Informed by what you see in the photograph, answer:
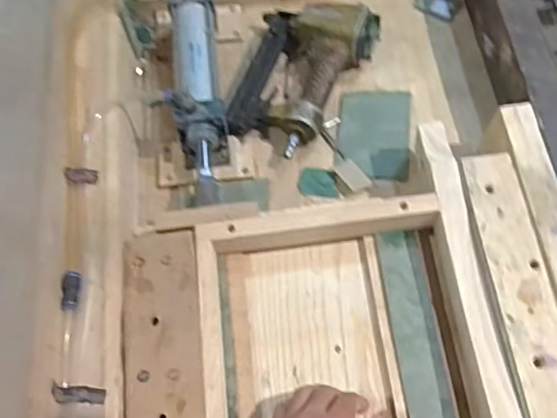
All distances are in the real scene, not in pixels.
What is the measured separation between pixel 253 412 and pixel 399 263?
0.234 meters

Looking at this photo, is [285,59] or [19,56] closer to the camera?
[19,56]

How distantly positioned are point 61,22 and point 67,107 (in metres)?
0.111

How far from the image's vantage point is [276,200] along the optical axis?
0.698 metres

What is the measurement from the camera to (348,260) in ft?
2.099

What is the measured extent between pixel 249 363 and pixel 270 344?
0.032m

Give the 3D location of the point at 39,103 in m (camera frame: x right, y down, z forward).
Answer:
(-0.251, -0.109, 0.583)

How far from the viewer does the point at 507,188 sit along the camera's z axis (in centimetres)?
61.3

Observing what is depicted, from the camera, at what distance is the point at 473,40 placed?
803 mm

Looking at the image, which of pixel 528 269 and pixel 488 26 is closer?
pixel 528 269

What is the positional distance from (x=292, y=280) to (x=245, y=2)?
44.7 centimetres

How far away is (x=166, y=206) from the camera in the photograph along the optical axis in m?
0.702

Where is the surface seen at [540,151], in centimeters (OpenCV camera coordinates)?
(29.6, -6.3, 62.8)

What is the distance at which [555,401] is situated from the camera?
0.508 metres

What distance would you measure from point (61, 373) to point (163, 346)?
101mm

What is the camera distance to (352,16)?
2.450 ft

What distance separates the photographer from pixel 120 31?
72.5 cm

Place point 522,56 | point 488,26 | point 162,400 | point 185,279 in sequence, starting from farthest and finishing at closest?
point 488,26, point 522,56, point 185,279, point 162,400

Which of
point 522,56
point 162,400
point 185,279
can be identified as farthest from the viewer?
point 522,56

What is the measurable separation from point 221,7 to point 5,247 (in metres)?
0.497

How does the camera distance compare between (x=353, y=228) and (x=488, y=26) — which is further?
(x=488, y=26)

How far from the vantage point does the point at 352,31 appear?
73.6 cm

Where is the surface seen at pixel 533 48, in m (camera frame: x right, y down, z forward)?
(0.312, -0.194, 0.694)
